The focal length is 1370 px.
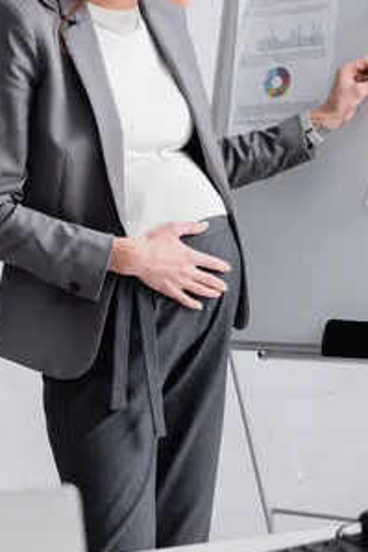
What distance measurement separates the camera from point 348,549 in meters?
1.21

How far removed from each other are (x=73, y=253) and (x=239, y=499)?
4.84ft

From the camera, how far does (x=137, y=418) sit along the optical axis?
208 centimetres

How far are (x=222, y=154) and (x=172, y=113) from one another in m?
0.24

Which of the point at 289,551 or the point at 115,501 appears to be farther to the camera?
the point at 115,501

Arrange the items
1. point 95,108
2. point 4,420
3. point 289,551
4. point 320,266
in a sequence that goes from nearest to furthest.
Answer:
point 289,551
point 95,108
point 320,266
point 4,420

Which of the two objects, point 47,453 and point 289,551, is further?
point 47,453

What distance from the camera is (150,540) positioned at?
83.0 inches

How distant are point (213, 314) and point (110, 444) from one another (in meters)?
0.27

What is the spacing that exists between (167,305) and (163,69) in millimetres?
388

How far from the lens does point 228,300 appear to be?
2.18 meters

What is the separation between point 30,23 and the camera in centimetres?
203

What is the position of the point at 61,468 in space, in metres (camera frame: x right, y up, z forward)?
(-0.19, -0.29, 2.12)

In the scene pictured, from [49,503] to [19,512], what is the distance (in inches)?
0.8

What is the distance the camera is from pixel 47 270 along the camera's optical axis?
201 cm

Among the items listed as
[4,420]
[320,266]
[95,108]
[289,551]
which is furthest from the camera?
[4,420]

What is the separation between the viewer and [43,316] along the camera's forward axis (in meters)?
2.07

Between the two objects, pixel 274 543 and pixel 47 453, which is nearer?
pixel 274 543

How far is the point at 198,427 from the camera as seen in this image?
2162mm

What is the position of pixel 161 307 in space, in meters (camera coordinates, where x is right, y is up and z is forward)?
(-0.03, -0.05, 2.10)

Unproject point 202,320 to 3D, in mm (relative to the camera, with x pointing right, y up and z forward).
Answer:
(29, -69, 2145)

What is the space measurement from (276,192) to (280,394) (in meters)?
0.92

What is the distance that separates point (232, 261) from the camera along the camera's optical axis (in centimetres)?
219
